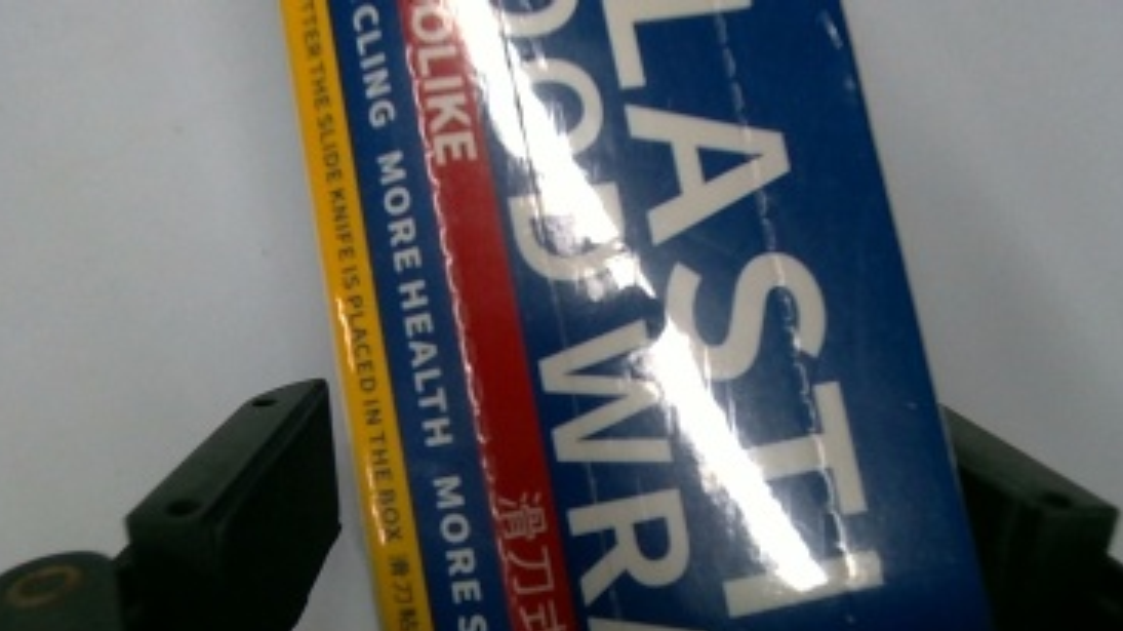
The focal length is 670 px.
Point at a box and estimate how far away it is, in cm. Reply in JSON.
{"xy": [672, 552], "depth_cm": 5.3}
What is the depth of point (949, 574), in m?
0.049
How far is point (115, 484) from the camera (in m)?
0.115
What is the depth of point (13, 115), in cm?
11.8
